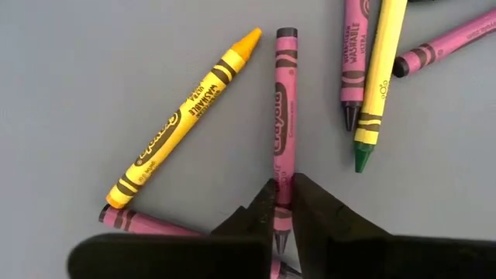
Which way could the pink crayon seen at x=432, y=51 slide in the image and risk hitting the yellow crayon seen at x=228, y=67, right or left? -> left
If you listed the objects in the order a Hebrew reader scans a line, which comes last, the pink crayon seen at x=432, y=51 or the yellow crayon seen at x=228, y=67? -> the yellow crayon
